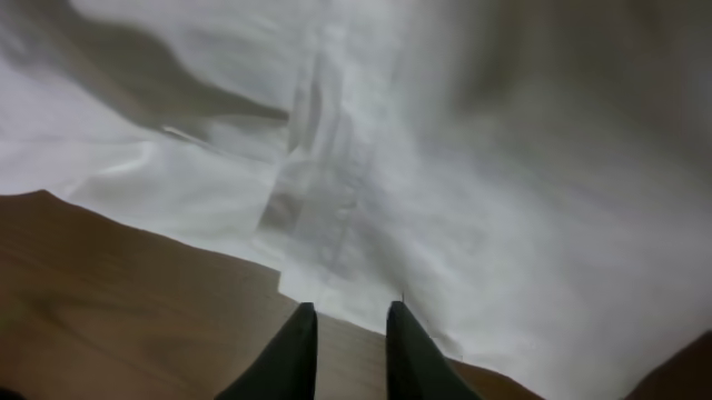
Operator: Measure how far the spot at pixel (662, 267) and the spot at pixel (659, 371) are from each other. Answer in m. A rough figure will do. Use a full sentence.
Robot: The vector from the spot at pixel (662, 267) to the spot at pixel (659, 371) has a length of 0.07 m.
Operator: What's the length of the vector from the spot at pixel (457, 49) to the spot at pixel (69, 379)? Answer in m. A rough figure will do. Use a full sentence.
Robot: In the real scene, the spot at pixel (457, 49) and the spot at pixel (69, 379) are separated by 0.40 m, point to point.
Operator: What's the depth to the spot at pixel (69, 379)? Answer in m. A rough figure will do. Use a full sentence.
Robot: The depth of the spot at pixel (69, 379) is 0.31 m.
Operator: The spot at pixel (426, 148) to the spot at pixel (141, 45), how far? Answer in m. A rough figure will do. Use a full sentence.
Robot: The segment joining the spot at pixel (426, 148) and the spot at pixel (141, 45) has a length of 0.14 m.
